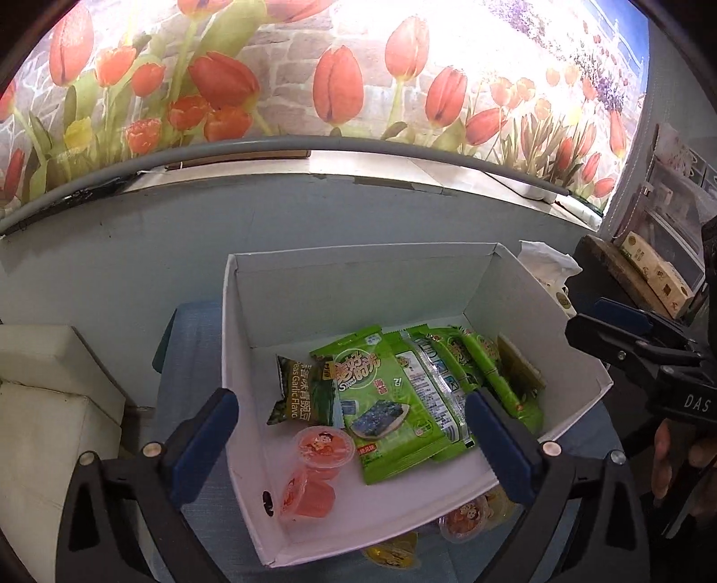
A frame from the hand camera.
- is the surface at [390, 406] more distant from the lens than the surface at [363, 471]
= yep
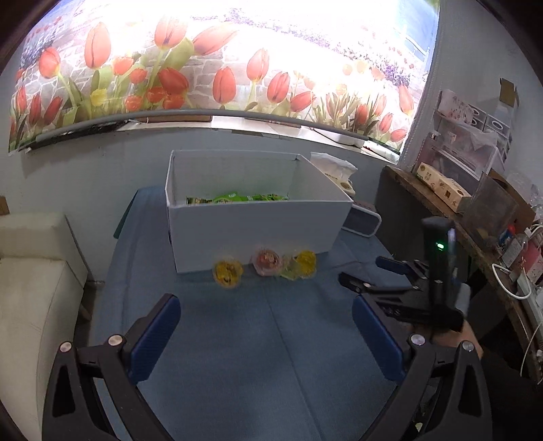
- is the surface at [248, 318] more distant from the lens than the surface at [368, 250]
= nope
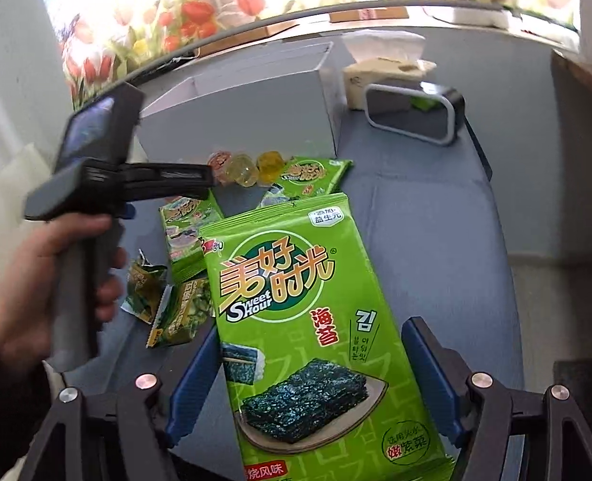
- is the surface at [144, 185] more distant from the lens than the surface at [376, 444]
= yep
